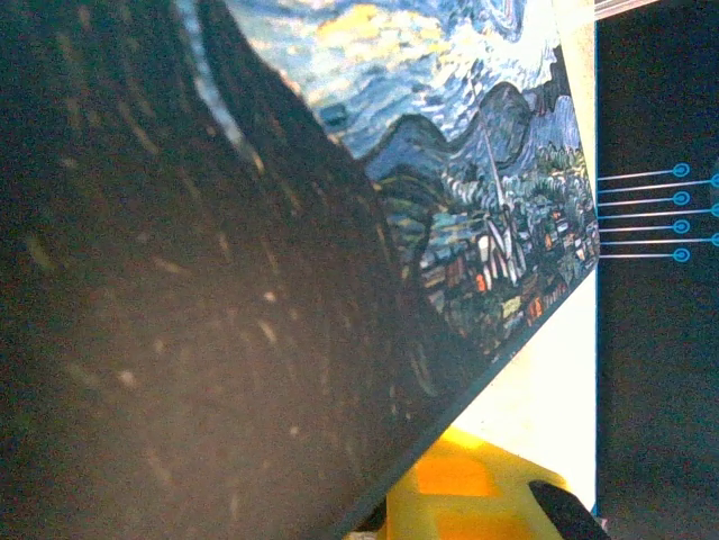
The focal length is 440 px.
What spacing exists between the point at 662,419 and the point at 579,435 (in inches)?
6.63

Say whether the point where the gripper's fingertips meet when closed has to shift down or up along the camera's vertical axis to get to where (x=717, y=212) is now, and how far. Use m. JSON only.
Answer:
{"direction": "up", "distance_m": 0.105}

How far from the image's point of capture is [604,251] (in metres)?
0.616

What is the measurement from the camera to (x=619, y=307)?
60.2cm

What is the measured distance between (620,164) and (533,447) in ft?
1.450

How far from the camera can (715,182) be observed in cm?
54.0

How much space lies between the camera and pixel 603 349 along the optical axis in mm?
613

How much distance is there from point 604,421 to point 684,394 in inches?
4.11

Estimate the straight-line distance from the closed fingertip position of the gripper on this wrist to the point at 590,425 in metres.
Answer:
0.547

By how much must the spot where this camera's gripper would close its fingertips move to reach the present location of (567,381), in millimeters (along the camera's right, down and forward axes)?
(214, 82, 357)

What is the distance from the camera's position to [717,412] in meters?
0.532

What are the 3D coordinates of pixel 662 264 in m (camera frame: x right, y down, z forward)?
(0.401, -0.006, 0.573)

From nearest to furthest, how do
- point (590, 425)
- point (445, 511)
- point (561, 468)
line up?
point (445, 511) < point (561, 468) < point (590, 425)

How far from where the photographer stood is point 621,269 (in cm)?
60.2

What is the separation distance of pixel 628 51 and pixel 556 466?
55.9 centimetres

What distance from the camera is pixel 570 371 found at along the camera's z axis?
1.503 feet

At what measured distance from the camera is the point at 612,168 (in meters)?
0.612

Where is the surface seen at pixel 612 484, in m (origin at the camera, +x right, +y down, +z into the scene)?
(0.350, 0.296, 0.597)

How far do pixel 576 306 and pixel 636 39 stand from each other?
1.315ft

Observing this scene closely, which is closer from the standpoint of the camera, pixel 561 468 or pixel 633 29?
pixel 561 468

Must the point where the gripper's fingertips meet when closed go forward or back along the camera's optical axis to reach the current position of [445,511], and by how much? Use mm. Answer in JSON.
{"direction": "back", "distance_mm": 36}

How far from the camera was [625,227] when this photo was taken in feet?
1.971

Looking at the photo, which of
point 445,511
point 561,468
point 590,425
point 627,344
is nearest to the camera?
point 445,511

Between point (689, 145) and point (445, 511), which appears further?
point (689, 145)

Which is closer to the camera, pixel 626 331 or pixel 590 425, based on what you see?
pixel 590 425

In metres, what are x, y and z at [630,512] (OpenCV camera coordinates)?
(0.366, 0.327, 0.583)

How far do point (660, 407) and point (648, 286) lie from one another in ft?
0.523
